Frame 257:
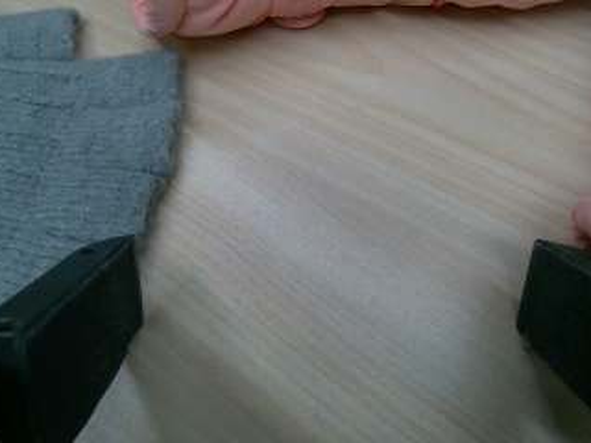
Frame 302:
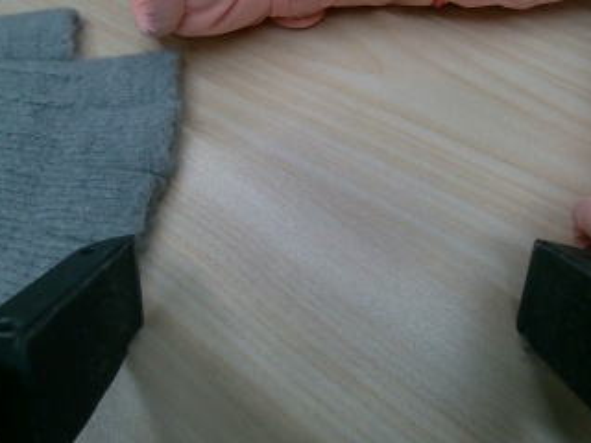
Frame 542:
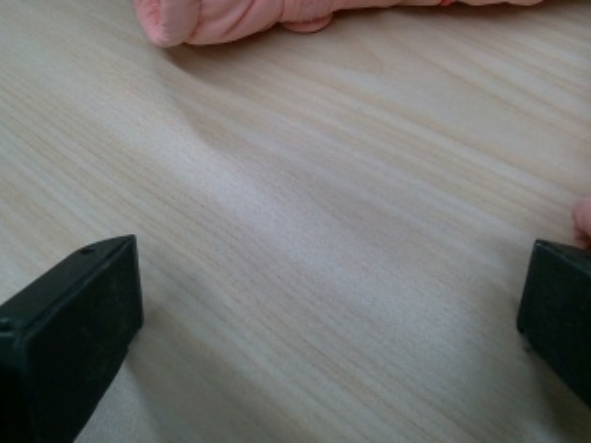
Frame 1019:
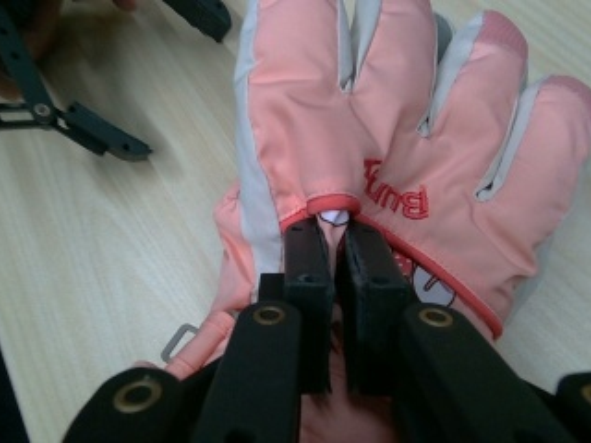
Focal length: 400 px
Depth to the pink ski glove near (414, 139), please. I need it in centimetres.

about 12.5 centimeters

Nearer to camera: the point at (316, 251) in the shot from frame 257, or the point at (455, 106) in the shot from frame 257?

the point at (316, 251) in the shot from frame 257

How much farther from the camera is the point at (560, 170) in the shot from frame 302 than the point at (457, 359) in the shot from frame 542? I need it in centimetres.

2.4 centimeters

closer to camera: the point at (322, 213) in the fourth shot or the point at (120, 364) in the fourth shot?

the point at (322, 213) in the fourth shot

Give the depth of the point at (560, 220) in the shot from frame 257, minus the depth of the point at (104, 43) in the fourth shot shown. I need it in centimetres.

-13.4 centimeters

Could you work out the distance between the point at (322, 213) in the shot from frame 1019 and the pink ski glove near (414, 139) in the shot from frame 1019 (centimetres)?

about 4.6 centimeters

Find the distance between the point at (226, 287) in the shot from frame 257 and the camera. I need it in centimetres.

about 10.4 centimeters

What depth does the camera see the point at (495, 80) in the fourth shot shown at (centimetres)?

about 12.8 centimeters

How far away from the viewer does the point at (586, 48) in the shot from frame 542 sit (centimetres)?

about 14.3 centimeters

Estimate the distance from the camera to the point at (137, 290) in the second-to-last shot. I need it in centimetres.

about 8.2 centimeters

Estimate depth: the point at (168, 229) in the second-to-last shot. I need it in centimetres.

about 11.1 centimeters

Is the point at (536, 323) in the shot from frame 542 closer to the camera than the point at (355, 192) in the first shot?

yep

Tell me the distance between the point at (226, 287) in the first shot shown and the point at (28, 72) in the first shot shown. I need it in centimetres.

about 10.6 centimeters

